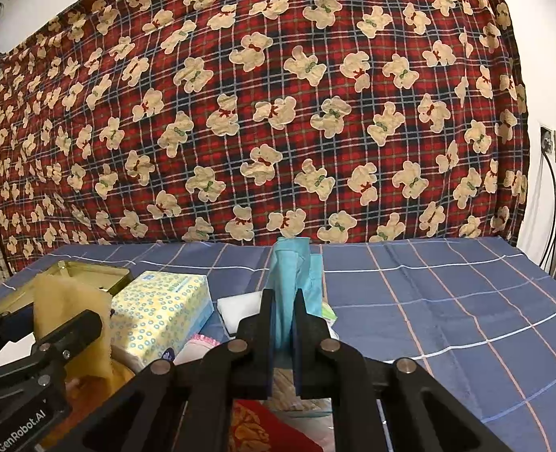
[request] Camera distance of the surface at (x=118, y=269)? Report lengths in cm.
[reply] Looks like 28 centimeters.
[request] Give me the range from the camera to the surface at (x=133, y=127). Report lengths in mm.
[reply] I'd estimate 398 millimeters.
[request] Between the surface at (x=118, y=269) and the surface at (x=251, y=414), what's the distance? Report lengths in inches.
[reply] Around 11 inches.
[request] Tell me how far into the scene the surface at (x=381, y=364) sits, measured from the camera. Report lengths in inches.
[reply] Roughly 3 inches from the viewpoint.
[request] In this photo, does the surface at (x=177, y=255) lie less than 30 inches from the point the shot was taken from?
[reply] yep
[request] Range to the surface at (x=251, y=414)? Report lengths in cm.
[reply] Somewhere near 10 centimeters.
